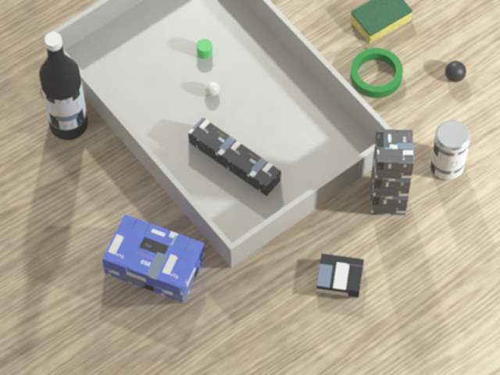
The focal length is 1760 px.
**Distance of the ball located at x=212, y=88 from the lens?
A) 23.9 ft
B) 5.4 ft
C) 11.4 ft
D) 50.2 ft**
C

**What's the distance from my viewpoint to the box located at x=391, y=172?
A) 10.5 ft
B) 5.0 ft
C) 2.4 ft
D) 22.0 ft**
A

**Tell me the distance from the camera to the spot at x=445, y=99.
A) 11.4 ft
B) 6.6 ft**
A

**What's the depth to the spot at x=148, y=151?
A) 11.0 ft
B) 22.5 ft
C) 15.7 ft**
A

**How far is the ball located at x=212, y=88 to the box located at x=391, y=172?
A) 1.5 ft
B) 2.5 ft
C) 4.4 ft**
A

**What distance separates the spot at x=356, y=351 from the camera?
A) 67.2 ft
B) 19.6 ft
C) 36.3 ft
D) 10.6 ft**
D

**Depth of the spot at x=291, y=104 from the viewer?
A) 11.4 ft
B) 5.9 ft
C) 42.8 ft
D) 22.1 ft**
A

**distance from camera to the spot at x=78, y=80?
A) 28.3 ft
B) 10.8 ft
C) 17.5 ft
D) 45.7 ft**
B

